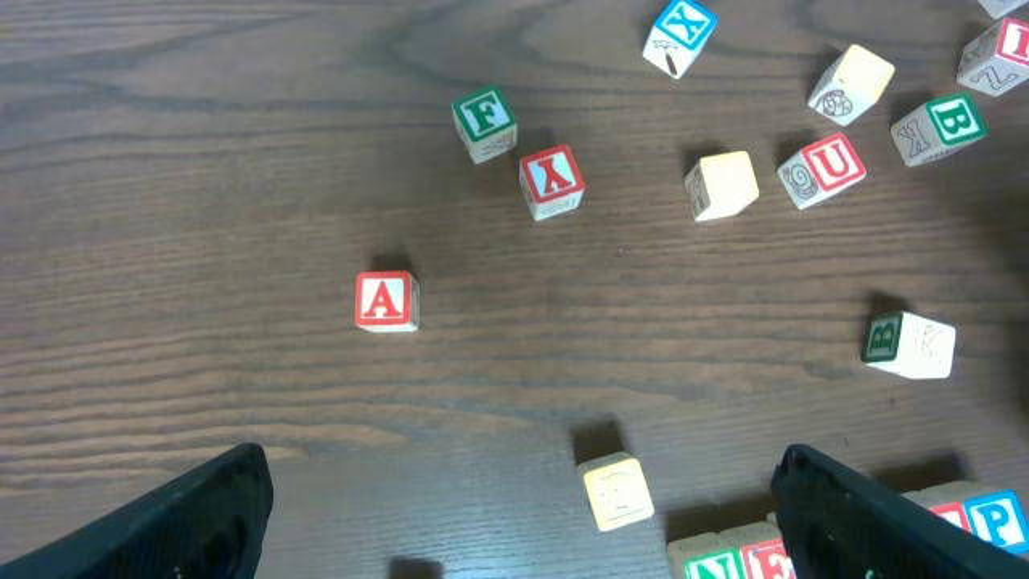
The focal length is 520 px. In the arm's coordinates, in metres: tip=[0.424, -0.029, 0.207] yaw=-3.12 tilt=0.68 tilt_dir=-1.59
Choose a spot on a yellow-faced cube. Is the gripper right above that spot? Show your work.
Yellow-faced cube: at (613, 473)
Spot straight below the gripper: (505, 429)
Gap right in the image ≈ 0.056 m
Gap up in the image ≈ -0.021 m
Image right, in the arm's axes = (cos(yaw), sin(yaw)) = (cos(-3.12), sin(-3.12)) = (-1.000, -0.022)
Image up, in the arm's axes = (-sin(yaw), cos(yaw)) = (0.022, -1.000)
Move = gap right × image right + gap up × image up = 0.056 × (-1.000, -0.022) + (-0.021) × (0.022, -1.000) = (-0.056, 0.020) m
New position = tip + move = (0.424, -0.029) + (-0.056, 0.020) = (0.368, -0.009) m
Distance to move = √((-0.056)² + 0.020²) = 0.059 m
Lined up (within 0.02 m)? 0.059 ≥ 0.02, so no
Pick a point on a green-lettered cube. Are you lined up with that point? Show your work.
Green-lettered cube: at (484, 114)
Spot straight below the gripper: (505, 429)
Gap right in the image ≈ -0.015 m
Gap up in the image ≈ 0.183 m
Image right, in the arm's axes = (cos(yaw), sin(yaw)) = (cos(-3.12), sin(-3.12)) = (-1.000, -0.022)
Image up, in the arm's axes = (-sin(yaw), cos(yaw)) = (0.022, -1.000)
Move = gap right × image right + gap up × image up = -0.015 × (-1.000, -0.022) + 0.183 × (0.022, -1.000) = (0.019, -0.183) m
New position = tip + move = (0.424, -0.029) + (0.019, -0.183) = (0.443, -0.212) m
Distance to move = √(0.019² + (-0.183)²) = 0.184 m
Lined up (within 0.02 m)? 0.184 ≥ 0.02, so no
